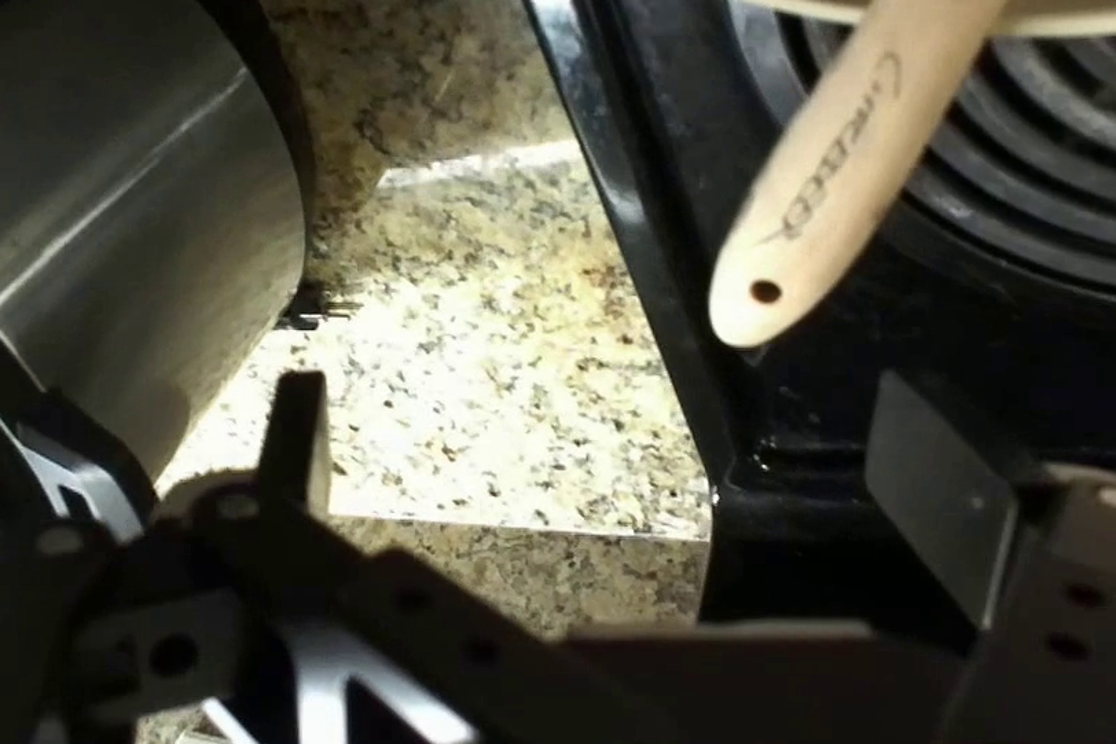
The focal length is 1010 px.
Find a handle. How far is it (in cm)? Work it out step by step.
Pixel: (850, 147)
Edges: (851, 37), (950, 98)
Apparent size = √((950 - 851)² + (98 - 37)²) = 116 px
True size ≈ 1.9 cm
Distance = focal length × true size / apparent size = 1010 × 1.9 / 116 = 16.5 cm
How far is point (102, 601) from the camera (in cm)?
10.4
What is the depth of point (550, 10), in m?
0.267
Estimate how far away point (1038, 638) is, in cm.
8.6
